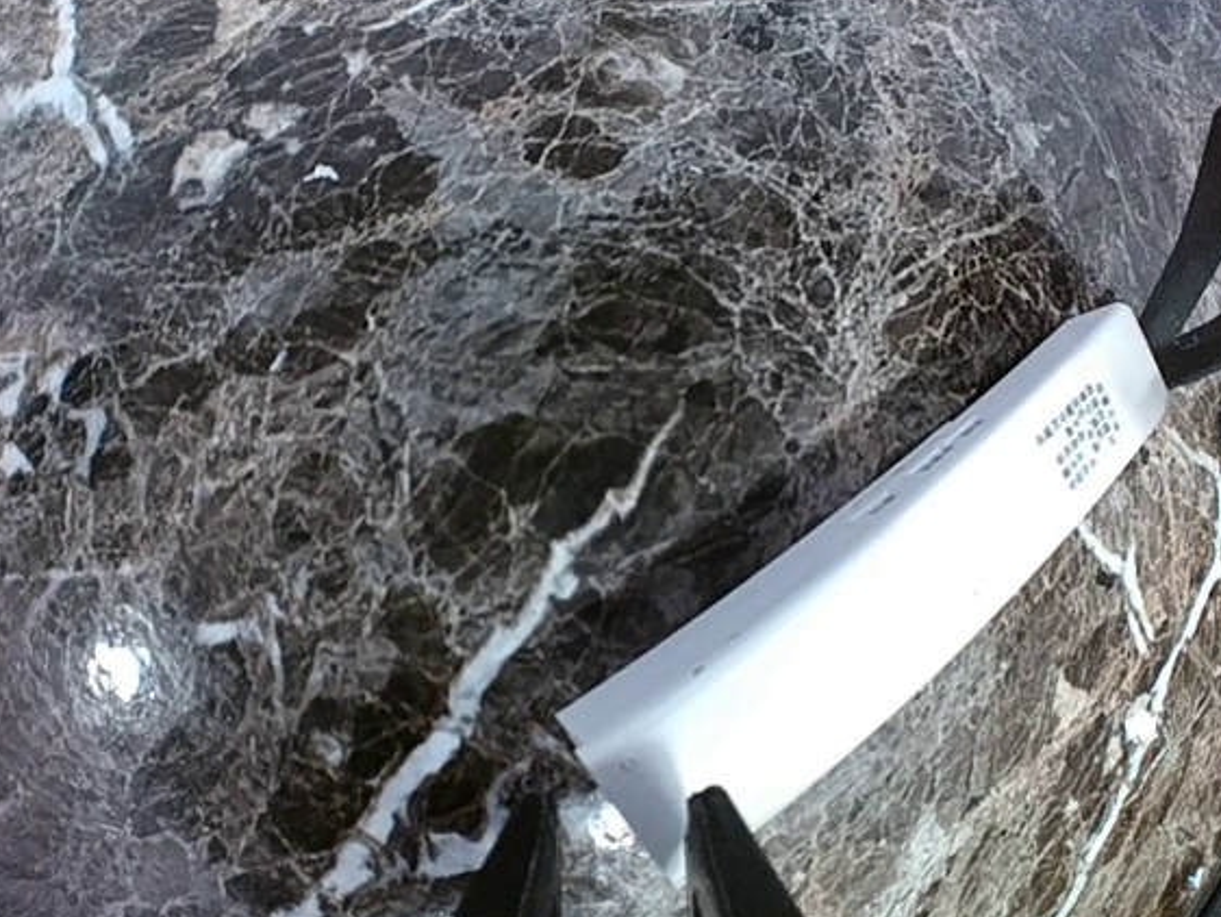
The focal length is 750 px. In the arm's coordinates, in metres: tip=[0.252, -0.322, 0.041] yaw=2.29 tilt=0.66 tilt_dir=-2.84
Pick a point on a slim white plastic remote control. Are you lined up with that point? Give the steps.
Slim white plastic remote control: pixel (787, 672)
Where the gripper would land if lowered vertically: (617, 811)
Offset right in the image ≈ 0.026 m
Offset up in the image ≈ 0.018 m
Image right, in the arm's axes = (cos(yaw), sin(yaw)) = (cos(2.29), sin(2.29)) = (-0.659, 0.752)
Image up, in the arm's axes = (-sin(yaw), cos(yaw)) = (-0.752, -0.659)
Move = offset right × image right + offset up × image up = 0.026 × (-0.659, 0.752) + 0.018 × (-0.752, -0.659) = (-0.031, 0.008) m
New position = tip + move = (0.252, -0.322) + (-0.031, 0.008) = (0.221, -0.314) m
Distance to move = √((-0.031)² + 0.008²) = 0.032 m
Lined up (within 0.02 m)? 0.032 ≥ 0.02, so no
